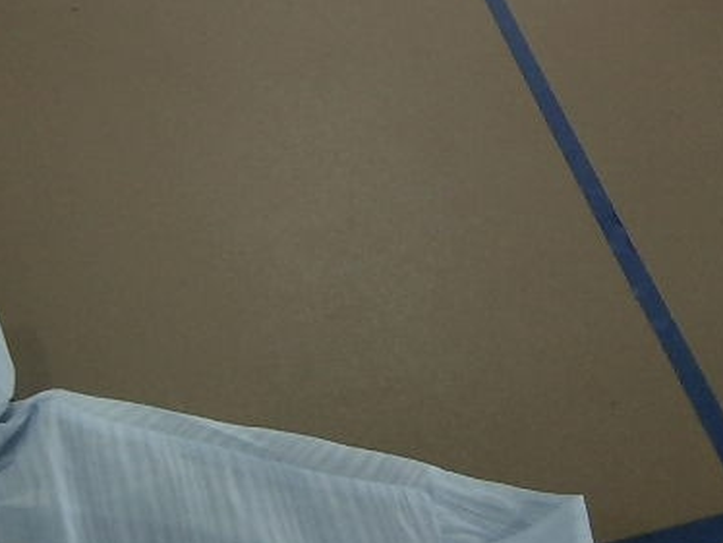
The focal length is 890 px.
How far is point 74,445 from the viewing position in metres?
0.32

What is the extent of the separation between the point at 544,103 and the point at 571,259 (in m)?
0.09

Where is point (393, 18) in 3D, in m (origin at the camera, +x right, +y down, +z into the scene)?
(0.016, -0.130, 0.455)

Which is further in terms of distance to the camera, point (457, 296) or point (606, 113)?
point (606, 113)

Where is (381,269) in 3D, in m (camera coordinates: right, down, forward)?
(0.008, -0.001, 0.372)

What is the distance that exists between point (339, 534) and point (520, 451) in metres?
0.08

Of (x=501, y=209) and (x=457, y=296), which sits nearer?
(x=457, y=296)

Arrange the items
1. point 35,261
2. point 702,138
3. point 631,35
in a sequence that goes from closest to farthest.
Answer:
point 35,261 < point 702,138 < point 631,35

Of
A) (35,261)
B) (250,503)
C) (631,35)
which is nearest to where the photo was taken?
(250,503)

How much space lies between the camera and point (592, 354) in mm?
357

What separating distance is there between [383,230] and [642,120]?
139 mm

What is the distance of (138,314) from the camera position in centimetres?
35.6

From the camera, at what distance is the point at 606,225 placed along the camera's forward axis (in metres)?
0.39

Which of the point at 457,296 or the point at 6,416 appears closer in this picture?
the point at 6,416

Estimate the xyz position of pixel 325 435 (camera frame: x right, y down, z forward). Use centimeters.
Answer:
(-1.3, 6.0, 33.3)

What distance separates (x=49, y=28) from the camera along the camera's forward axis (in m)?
0.44

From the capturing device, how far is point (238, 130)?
41.0 cm

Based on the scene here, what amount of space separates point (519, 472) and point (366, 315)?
83 millimetres

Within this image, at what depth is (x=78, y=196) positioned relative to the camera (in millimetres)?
385

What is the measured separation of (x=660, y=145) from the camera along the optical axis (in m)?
0.42

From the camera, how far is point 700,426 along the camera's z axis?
1.129ft

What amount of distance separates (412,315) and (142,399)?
111mm
